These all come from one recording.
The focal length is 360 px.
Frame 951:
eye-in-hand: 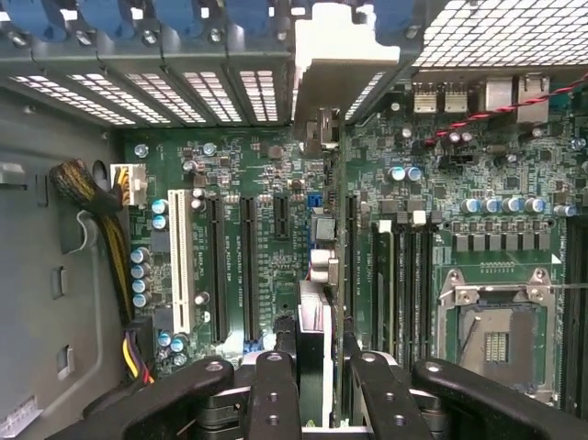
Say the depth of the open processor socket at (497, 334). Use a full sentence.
In camera coordinates, the open processor socket at (497, 334) has a depth of 23.0 centimeters.

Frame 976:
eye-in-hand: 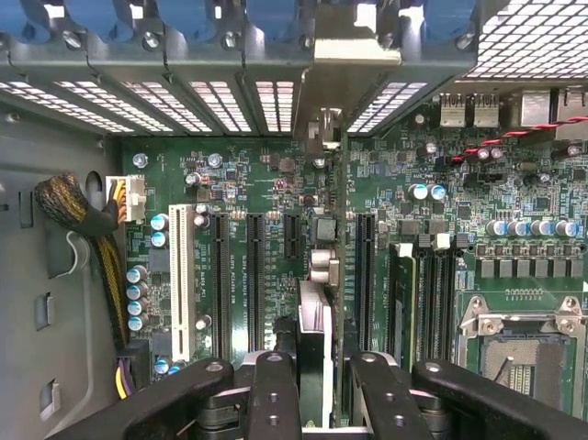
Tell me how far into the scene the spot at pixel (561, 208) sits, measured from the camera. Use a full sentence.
The camera is separated from the spot at pixel (561, 208) by 20.7 centimeters.

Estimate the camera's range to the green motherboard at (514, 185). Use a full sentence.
Relative to the camera, the green motherboard at (514, 185) sits at a depth of 20.6 centimeters.

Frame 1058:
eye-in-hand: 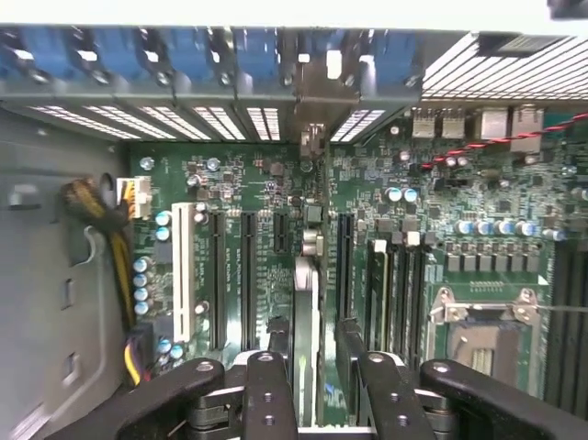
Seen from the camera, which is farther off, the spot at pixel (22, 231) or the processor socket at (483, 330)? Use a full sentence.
Of the spot at pixel (22, 231) and the processor socket at (483, 330), the one with the larger depth is the processor socket at (483, 330).

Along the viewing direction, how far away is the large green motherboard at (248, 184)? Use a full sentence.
Along the camera's viewing axis, the large green motherboard at (248, 184) is 22.9 centimeters out.

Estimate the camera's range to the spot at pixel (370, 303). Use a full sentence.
In this image, the depth of the spot at pixel (370, 303) is roughly 23.5 centimeters.

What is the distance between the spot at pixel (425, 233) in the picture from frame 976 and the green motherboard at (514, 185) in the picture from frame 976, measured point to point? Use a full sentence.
The distance of the spot at pixel (425, 233) in the picture from frame 976 from the green motherboard at (514, 185) in the picture from frame 976 is about 6.6 centimeters.

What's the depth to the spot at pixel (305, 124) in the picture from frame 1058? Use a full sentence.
In camera coordinates, the spot at pixel (305, 124) in the picture from frame 1058 has a depth of 16.6 centimeters.

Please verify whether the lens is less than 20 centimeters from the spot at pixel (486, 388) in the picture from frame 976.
Yes

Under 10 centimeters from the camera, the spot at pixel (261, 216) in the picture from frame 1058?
No

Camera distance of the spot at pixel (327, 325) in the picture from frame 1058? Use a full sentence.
The spot at pixel (327, 325) in the picture from frame 1058 lies at roughly 23.5 centimeters from the camera.

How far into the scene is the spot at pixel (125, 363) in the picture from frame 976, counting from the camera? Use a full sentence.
The spot at pixel (125, 363) in the picture from frame 976 is at a depth of 18.6 centimeters.

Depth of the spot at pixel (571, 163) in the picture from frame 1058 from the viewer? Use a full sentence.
The distance between the camera and the spot at pixel (571, 163) in the picture from frame 1058 comes out to 23.2 centimeters.

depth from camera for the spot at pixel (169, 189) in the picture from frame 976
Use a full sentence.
Along the camera's viewing axis, the spot at pixel (169, 189) in the picture from frame 976 is 20.3 centimeters out.

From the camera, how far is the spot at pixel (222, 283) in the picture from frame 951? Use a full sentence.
Along the camera's viewing axis, the spot at pixel (222, 283) in the picture from frame 951 is 22.5 centimeters out.

